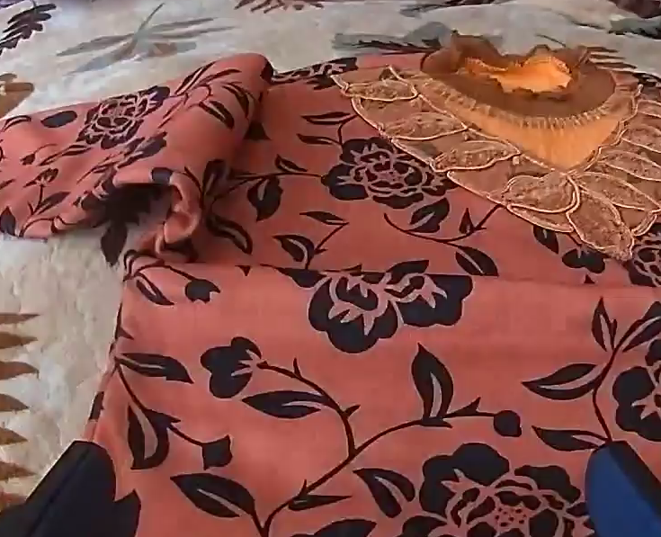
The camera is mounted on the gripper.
Q1. Between the surface at (49, 212) and the surface at (417, 479), how far is it?
A1. 256 mm

Q2. Between the surface at (614, 472) and the surface at (37, 6), how far is it?
A2. 698 mm

Q3. Between the surface at (159, 147) and the surface at (220, 499), how far is it?
A3. 171 mm

Q4. What depth does the camera see the surface at (417, 479) at?
A4. 184 mm

Q5. How far does the camera sit from the surface at (121, 89)?
A5. 393 mm

Q6. Range to the surface at (220, 499)?
A6. 182 mm

